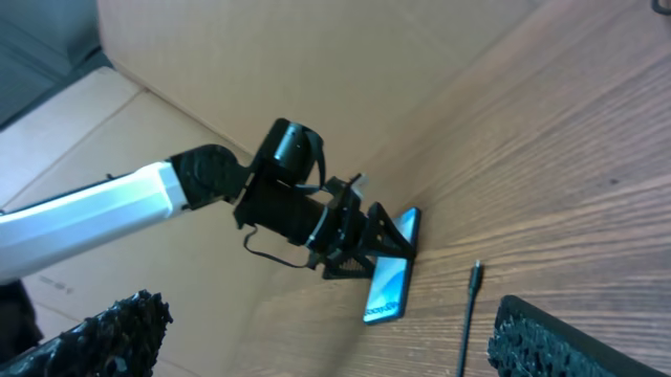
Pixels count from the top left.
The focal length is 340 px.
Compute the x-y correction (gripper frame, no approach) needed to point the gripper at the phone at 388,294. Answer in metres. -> 0.067 m right, 0.220 m down.
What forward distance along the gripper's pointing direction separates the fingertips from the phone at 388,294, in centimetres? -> 25.1 cm.
